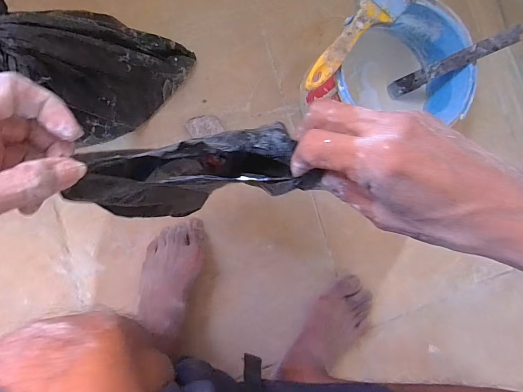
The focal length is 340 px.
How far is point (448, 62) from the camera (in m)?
0.45
